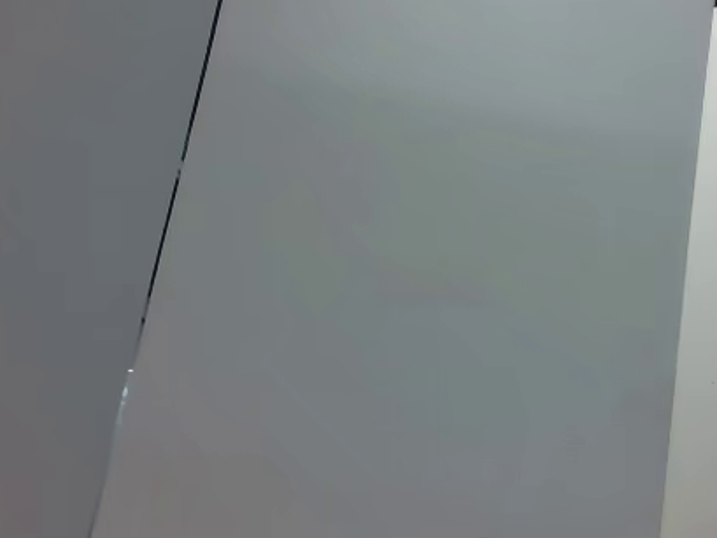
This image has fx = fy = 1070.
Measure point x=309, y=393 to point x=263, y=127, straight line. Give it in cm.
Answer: I get 21.8 centimetres.
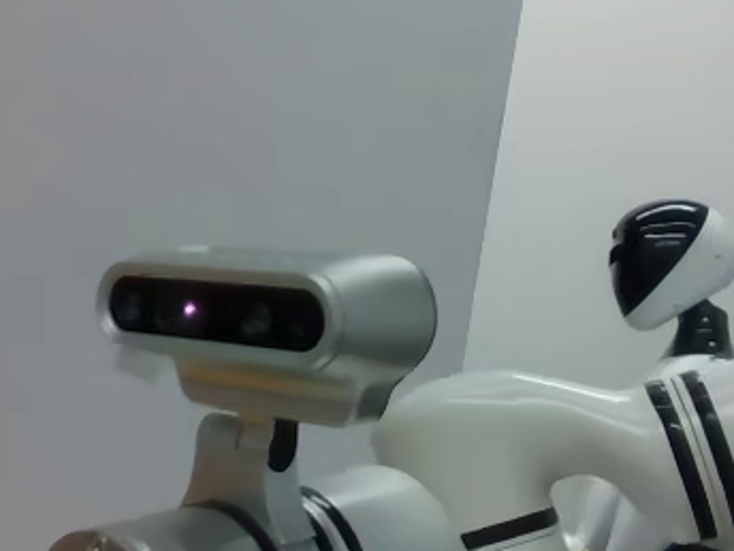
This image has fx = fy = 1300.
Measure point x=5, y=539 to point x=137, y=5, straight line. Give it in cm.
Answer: I get 35.3 centimetres.
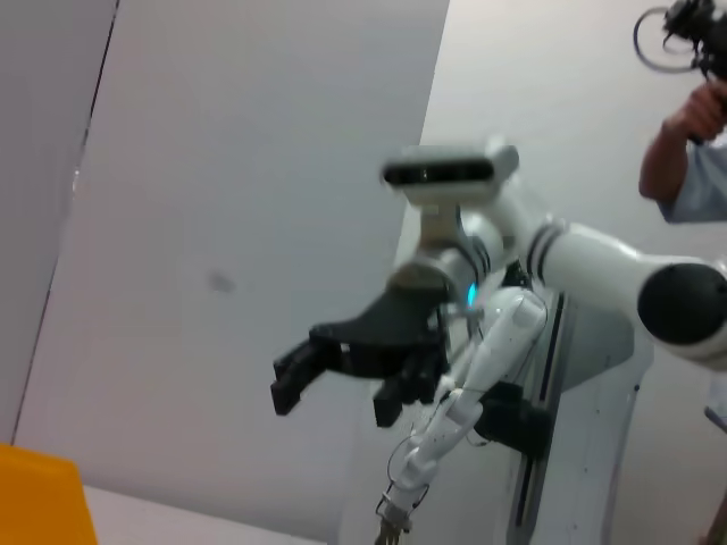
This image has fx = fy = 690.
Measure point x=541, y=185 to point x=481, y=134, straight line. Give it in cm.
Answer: I get 29.7 centimetres.
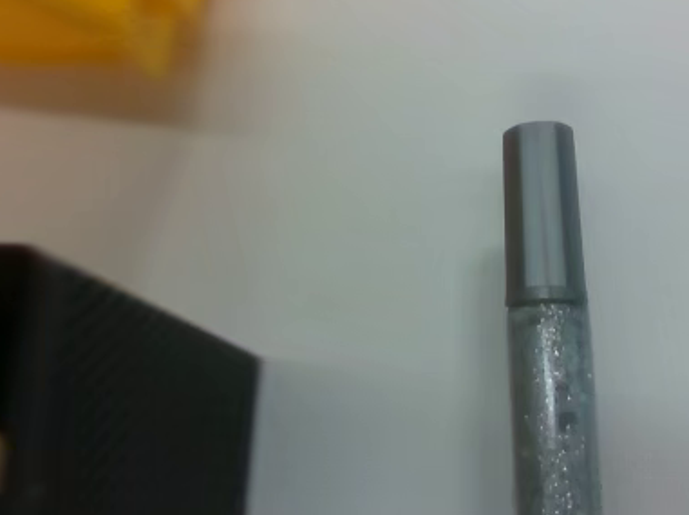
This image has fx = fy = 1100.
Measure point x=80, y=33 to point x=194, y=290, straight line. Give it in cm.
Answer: I get 5.8 centimetres.
